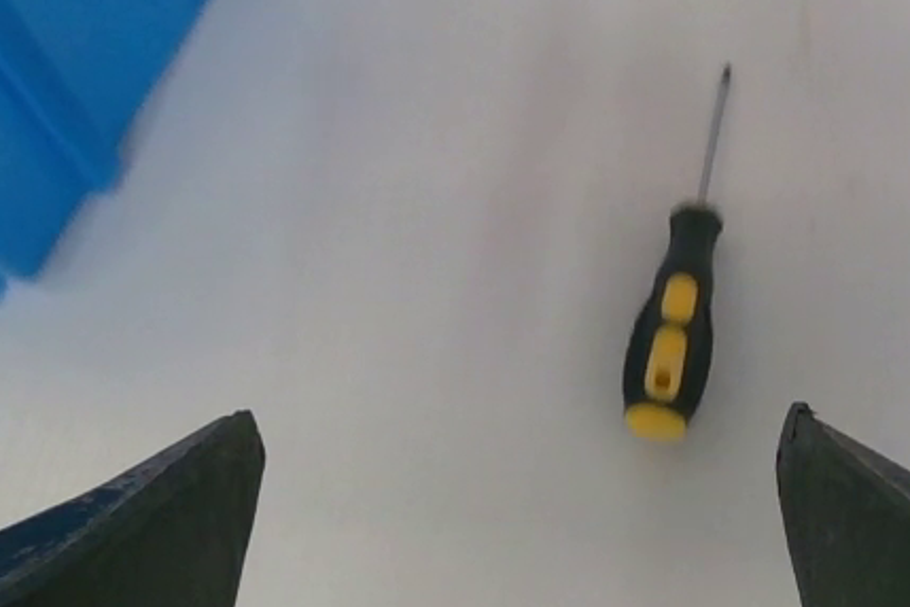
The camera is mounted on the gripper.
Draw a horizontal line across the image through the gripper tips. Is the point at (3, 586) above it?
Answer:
no
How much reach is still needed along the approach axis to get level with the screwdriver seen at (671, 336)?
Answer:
9 cm
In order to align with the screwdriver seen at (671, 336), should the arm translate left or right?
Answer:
right
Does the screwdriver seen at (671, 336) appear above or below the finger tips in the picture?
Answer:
above
